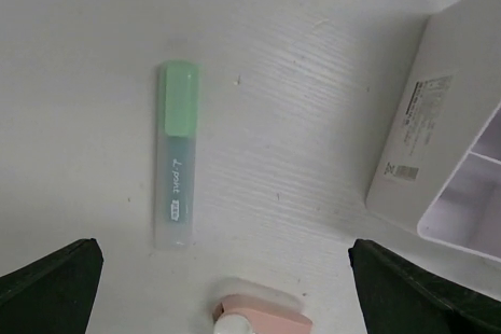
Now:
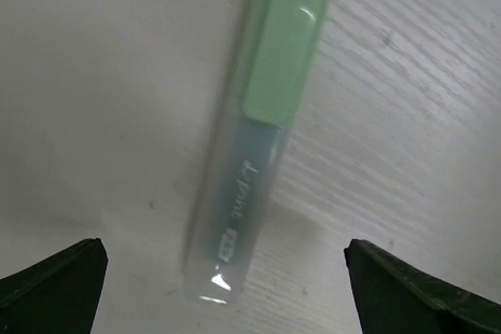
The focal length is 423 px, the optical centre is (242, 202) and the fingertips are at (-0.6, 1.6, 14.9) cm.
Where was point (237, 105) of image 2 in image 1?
[162, 130]
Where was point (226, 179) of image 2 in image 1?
[166, 172]
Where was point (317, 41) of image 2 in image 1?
[198, 90]
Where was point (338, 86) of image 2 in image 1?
[218, 111]
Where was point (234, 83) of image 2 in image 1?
[159, 120]
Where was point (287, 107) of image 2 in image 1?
[188, 126]
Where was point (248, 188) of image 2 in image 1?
[178, 174]
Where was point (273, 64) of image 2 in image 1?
[175, 105]
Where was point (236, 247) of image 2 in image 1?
[180, 210]
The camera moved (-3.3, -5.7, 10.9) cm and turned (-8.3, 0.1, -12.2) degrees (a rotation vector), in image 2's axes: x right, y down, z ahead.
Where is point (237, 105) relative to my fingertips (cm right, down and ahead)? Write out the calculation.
Match in image 1: (162, 130)
Lens distortion: small
With the camera's turn undone = (162, 130) rotated by (8.3, -0.1, 12.2) degrees = (182, 49)
Shift in y = 49 - 105 = -56 px
Pixels from centre = 49 - 202 = -153 px
Depth = (focal length * move down - pixels from centre * move ahead) / shift = (423 * (-5.7) - (-153) * 10.9) / (-56) = (-2411.1 - (-1667.7)) / (-56) = -743.4 / (-56) = 13.3 cm
Right of the camera = (x - centre x) * depth / focal length = (237 - 242) * 13.3 / 423 = -0.2 cm
Down from the camera = (y - centre y) * depth / focal length = (105 - 202) * 13.3 / 423 = -3.0 cm
Offset = (right, down, depth) - fingertips = (-0.2, -3.0, 13.3) - (-0.6, 1.6, 14.9) = (0.4, -4.6, -1.6) cm
Is that point where the fingertips would close? no
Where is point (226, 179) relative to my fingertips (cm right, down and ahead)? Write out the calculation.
Match in image 1: (166, 172)
Lens distortion: small
With the camera's turn undone = (166, 172) rotated by (8.3, -0.1, 12.2) degrees = (178, 94)
Shift in y = 94 - 179 = -85 px
Pixels from centre = 94 - 202 = -108 px
Depth = (focal length * move down - pixels from centre * move ahead) / shift = (423 * (-5.7) - (-108) * 10.9) / (-85) = (-2411.1 - (-1177.2)) / (-85) = -1233.9 / (-85) = 14.5 cm
Right of the camera = (x - centre x) * depth / focal length = (226 - 242) * 14.5 / 423 = -0.5 cm
Down from the camera = (y - centre y) * depth / focal length = (179 - 202) * 14.5 / 423 = -0.8 cm
Offset = (right, down, depth) - fingertips = (-0.5, -0.8, 14.5) - (-0.6, 1.6, 14.9) = (0.1, -2.4, -0.4) cm
Is that point where the fingertips would close? no
